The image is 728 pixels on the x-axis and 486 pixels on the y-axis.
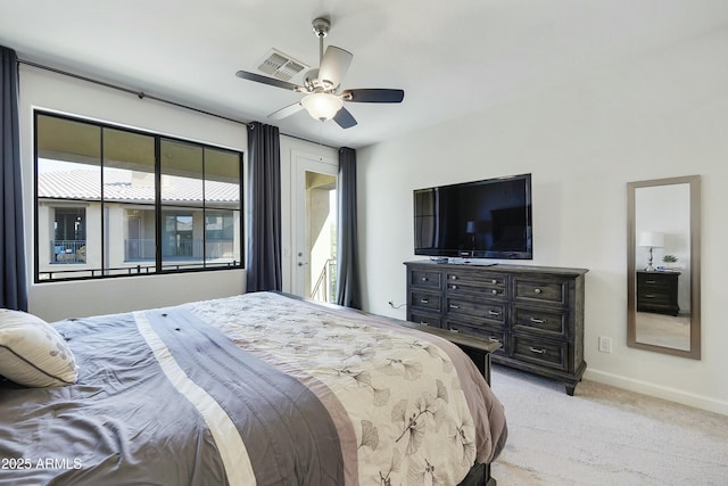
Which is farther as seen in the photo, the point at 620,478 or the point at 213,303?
the point at 213,303

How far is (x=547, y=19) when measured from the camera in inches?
81.1

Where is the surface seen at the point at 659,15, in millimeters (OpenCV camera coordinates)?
(1923, -1482, 2055)

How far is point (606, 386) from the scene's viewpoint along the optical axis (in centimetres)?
267

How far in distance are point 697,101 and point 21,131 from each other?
5.12m

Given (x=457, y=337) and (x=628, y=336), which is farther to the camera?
(x=628, y=336)

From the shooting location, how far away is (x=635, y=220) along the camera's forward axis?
255cm

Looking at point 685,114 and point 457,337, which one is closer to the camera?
point 457,337

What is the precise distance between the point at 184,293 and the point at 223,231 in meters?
0.82

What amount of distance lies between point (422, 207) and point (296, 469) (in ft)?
10.5

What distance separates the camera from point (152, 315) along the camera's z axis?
1995mm

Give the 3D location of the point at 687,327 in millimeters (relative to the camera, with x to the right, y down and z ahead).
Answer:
(2433, 633, 2371)

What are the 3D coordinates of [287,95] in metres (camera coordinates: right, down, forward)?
(-0.75, -1.45, 3.09)

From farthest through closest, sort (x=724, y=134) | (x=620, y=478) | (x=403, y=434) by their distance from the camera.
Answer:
(x=724, y=134)
(x=620, y=478)
(x=403, y=434)

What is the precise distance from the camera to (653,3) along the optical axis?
1.95 meters

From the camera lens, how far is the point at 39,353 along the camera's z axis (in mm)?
1066

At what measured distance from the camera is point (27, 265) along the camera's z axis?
8.17ft

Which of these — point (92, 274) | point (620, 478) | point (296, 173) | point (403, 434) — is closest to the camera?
point (403, 434)

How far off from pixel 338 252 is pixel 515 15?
11.2 ft

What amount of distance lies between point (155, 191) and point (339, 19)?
8.09ft

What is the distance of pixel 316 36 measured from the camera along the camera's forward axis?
222cm

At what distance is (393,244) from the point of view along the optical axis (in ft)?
14.5

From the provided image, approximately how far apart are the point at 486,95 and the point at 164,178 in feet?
11.1
